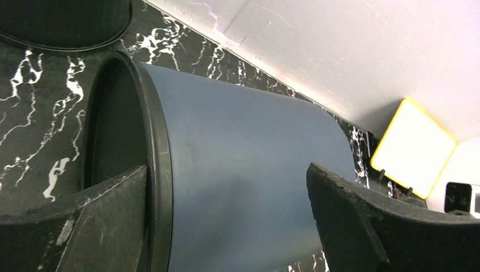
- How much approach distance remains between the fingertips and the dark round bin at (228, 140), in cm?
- 1.7 cm.
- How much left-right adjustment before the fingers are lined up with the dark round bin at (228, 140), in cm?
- Left: 0.2 cm.
